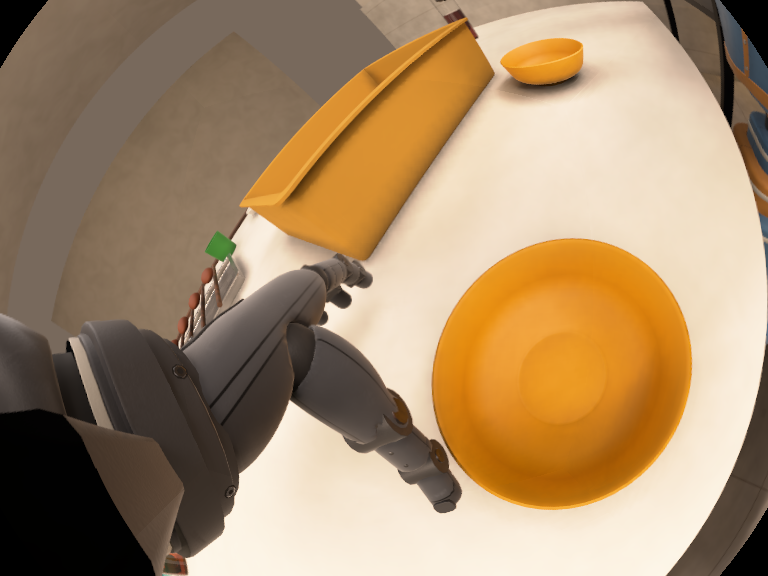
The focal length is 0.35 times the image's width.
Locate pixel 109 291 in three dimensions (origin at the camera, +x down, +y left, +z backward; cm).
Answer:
(6.5, 511.7, -307.5)

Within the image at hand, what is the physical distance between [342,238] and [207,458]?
0.265 m

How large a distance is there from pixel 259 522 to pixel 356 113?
1.633 feet

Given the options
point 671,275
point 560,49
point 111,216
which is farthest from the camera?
point 111,216

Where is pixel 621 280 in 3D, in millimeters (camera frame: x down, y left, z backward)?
(-4, -132, -107)

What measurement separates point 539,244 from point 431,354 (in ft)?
0.388

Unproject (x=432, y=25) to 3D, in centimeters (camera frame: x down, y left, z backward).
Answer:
(-260.2, -48.1, -169.5)

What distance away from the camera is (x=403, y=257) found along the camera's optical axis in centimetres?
28.2

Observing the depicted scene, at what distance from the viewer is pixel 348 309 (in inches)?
11.78

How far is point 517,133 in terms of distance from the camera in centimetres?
26.0

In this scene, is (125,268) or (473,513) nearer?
(473,513)

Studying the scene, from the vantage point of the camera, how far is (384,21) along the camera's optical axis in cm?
184.8

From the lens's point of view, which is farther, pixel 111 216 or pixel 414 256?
pixel 111 216

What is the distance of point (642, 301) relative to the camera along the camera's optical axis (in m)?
0.095

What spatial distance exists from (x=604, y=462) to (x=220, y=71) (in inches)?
240.73

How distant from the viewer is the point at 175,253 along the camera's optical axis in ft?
12.598

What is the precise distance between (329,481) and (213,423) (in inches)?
8.44

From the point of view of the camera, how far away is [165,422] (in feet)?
0.105

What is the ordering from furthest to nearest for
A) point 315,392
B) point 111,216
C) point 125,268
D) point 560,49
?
1. point 125,268
2. point 111,216
3. point 560,49
4. point 315,392

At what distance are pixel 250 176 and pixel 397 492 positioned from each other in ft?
17.720

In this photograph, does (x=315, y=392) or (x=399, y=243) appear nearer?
(x=315, y=392)

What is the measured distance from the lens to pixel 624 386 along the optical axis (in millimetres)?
98

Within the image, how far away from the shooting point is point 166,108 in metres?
2.850
